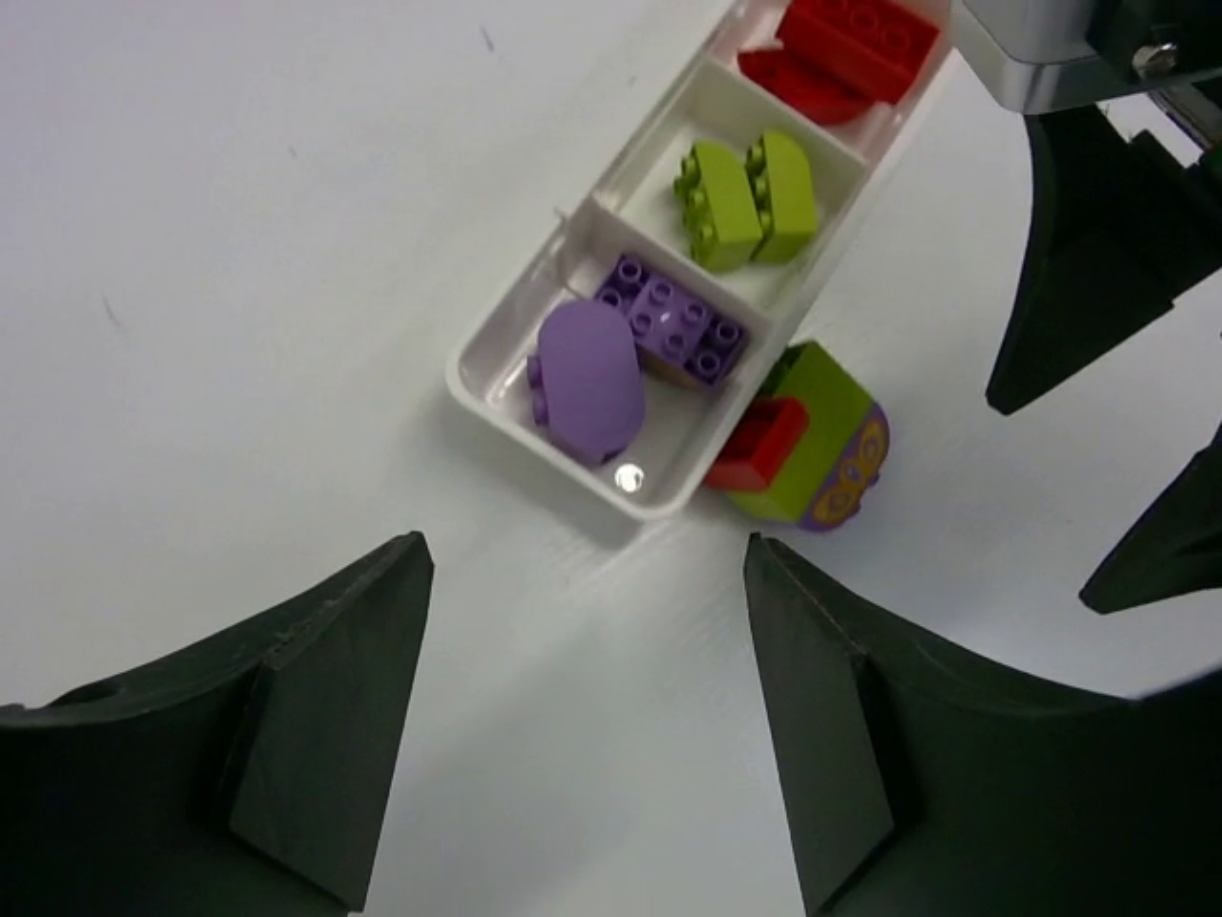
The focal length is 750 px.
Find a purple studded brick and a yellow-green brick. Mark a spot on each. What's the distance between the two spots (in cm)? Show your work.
Purple studded brick: pixel (583, 373), depth ~ 29.3 cm
Yellow-green brick: pixel (711, 186), depth ~ 31.2 cm
Offset in the image plane ~ 9.6 cm
Depth offset = 31.2 - 29.3 = 1.9 cm
Straight-line distance = sqrt(offset in the image plane**2 + depth offset**2) = sqrt(9.6**2 + 1.9**2) = 9.8 cm
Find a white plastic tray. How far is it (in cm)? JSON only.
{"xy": [739, 109], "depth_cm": 33.1}
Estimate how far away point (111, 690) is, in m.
0.08
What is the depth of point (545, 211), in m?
0.34
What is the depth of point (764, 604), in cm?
13.3
